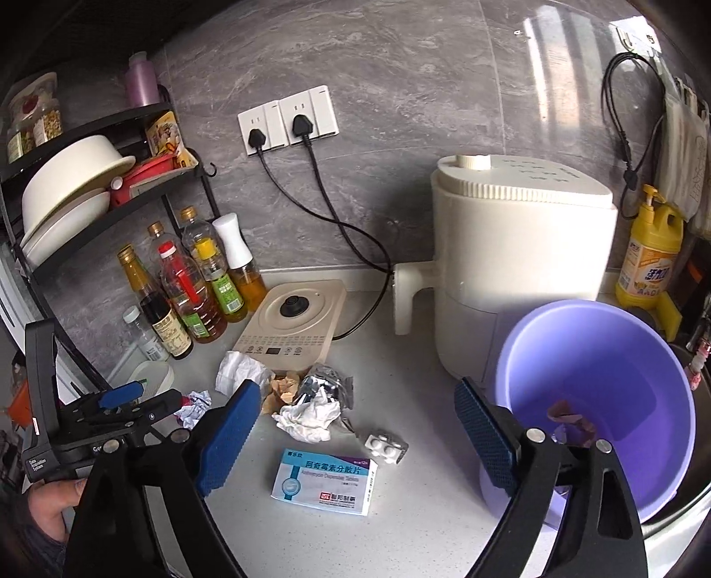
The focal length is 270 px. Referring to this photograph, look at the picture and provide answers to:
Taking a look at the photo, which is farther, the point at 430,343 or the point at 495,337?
the point at 430,343

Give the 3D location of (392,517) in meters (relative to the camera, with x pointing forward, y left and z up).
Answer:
(0.214, -0.037, -0.216)

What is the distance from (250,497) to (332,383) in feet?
0.595

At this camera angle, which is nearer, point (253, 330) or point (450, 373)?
point (450, 373)

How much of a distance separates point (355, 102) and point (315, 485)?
50.3 centimetres

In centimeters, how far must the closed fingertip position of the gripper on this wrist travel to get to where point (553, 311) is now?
17.1

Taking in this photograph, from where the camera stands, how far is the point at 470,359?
0.287m

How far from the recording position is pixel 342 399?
1.047ft

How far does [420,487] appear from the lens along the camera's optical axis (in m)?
0.236

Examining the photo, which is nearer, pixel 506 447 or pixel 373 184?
pixel 506 447

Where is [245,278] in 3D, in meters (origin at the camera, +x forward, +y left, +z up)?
(0.511, 0.218, 0.052)

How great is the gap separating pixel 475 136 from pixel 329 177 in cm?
24.6

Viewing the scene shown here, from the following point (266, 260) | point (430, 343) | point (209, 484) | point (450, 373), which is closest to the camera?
point (209, 484)

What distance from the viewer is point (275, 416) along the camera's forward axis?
0.984ft

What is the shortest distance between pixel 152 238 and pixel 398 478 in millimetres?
602

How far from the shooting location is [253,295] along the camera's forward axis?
0.534m

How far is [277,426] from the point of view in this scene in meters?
0.329

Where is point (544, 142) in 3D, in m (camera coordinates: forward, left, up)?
(0.288, -0.289, 0.248)

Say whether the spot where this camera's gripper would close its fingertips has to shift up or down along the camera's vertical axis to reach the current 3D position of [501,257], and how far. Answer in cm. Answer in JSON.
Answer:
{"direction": "up", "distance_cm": 7.6}

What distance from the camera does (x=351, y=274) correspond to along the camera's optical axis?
52.0cm

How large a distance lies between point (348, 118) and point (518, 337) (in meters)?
0.379

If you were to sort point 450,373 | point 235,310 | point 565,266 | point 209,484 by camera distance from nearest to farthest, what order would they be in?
1. point 209,484
2. point 565,266
3. point 450,373
4. point 235,310

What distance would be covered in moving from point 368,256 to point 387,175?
6.20 inches

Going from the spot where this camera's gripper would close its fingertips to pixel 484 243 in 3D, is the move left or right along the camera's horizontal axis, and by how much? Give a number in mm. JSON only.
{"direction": "right", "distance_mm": 105}

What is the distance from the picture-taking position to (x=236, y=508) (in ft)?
0.770

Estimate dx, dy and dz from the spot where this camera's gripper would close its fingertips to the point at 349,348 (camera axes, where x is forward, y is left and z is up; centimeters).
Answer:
(29.2, 1.1, -3.1)

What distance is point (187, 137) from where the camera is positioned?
0.403m
